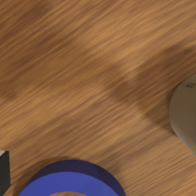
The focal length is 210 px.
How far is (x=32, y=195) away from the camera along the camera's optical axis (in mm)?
200

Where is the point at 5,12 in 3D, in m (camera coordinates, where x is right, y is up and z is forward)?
(-0.085, 0.079, 0.196)

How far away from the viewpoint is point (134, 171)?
21.5 cm

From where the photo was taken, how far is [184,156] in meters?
0.209

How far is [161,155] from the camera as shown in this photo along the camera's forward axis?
8.27 inches

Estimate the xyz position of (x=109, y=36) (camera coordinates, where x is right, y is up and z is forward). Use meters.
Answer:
(0.011, 0.057, 0.193)

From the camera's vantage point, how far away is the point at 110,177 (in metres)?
0.211

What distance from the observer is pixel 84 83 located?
202 millimetres

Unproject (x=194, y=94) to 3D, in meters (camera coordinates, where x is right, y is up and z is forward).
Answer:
(0.071, 0.002, 0.152)

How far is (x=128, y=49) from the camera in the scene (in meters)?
0.194

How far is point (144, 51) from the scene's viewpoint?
19.3 centimetres

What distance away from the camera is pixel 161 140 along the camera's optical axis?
207 millimetres
